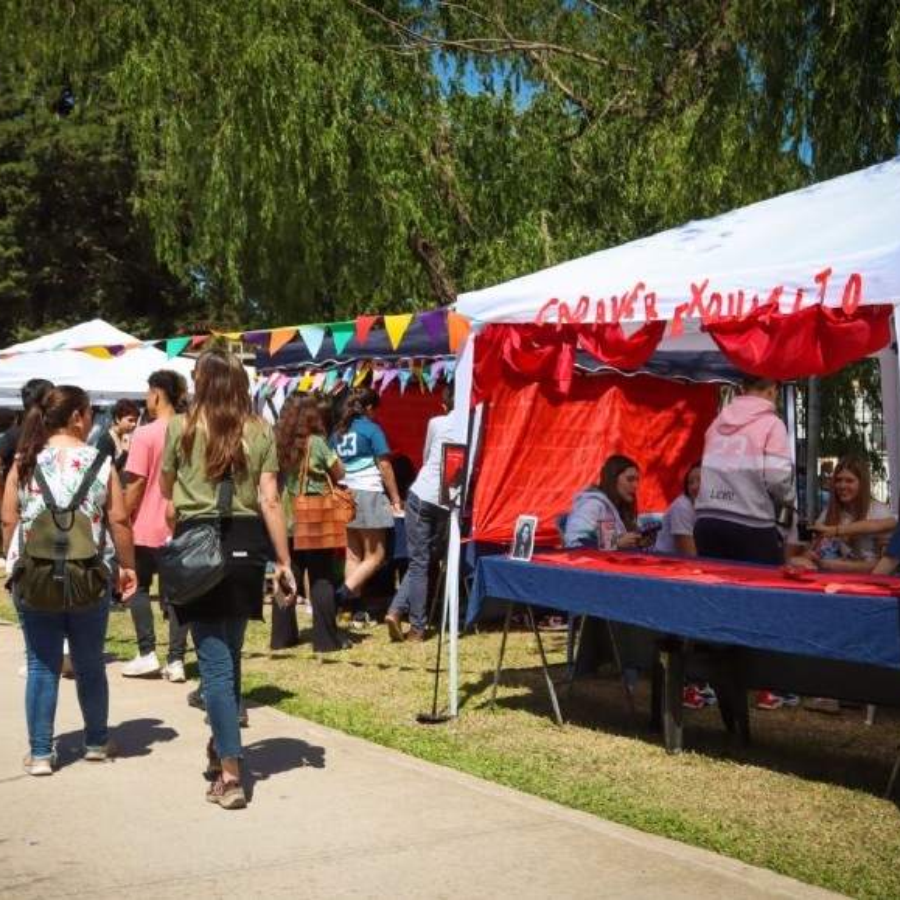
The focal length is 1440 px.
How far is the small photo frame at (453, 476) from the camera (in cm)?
801.6
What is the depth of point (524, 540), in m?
8.172
